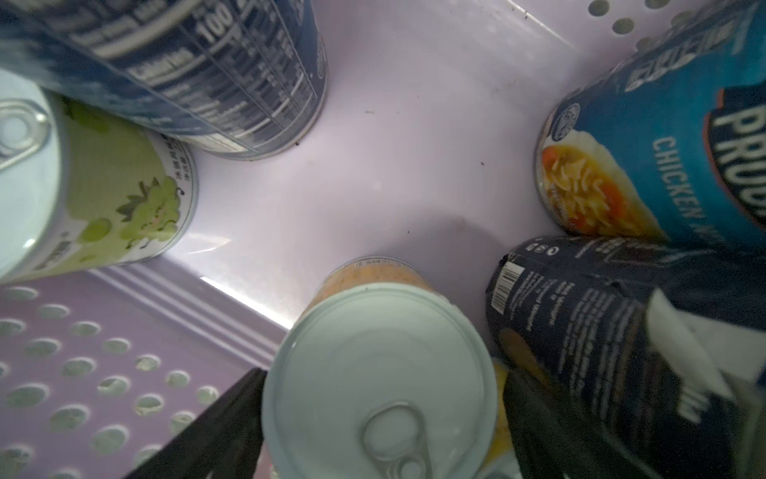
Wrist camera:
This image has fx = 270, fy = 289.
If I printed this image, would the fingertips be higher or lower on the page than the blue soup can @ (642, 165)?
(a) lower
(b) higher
(a)
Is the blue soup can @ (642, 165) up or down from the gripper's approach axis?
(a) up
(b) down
(a)
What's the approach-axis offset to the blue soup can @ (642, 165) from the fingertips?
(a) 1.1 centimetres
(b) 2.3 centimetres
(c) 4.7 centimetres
(b)
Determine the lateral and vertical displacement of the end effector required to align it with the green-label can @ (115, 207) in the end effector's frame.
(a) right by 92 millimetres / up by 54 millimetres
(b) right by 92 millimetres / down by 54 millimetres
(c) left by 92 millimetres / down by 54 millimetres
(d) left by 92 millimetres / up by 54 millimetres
(d)
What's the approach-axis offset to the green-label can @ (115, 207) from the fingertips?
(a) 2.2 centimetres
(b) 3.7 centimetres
(a)
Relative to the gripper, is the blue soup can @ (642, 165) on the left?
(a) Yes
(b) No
(b)
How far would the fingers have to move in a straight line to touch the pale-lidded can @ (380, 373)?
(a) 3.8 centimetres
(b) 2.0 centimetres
(b)
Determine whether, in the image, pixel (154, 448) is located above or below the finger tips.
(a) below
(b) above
(a)
